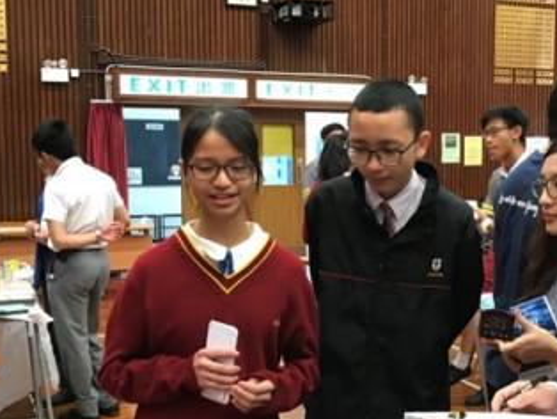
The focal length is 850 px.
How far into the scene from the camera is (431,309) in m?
2.09

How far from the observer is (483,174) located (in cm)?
1119

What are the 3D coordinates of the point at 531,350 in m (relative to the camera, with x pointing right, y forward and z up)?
(0.56, 1.84, -0.31)

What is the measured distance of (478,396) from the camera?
5.11m

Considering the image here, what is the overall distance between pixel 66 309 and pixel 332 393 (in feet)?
11.1

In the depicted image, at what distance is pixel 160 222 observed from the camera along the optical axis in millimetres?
10039

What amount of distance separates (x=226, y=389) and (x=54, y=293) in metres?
3.58

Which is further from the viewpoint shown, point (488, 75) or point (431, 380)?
point (488, 75)

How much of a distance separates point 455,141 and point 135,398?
9.60 metres

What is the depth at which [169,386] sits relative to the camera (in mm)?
1841

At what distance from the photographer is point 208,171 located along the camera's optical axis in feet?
6.39

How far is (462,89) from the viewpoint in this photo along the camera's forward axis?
11106 millimetres

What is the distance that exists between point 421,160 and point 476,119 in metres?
9.30

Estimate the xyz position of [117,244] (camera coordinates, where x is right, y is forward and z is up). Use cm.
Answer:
(-149, 820, -33)

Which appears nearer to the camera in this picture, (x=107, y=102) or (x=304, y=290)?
(x=304, y=290)

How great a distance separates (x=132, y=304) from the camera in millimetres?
1953

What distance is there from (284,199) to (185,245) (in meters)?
8.68

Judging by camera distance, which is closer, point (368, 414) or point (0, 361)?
point (368, 414)

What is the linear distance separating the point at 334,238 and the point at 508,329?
0.51 m

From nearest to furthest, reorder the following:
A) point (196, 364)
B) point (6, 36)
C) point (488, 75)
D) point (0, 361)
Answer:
1. point (196, 364)
2. point (0, 361)
3. point (6, 36)
4. point (488, 75)

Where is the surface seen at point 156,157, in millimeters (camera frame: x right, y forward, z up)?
(-1361, 9878, 588)

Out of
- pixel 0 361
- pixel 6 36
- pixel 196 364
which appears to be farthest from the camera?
pixel 6 36

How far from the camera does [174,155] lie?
9969mm
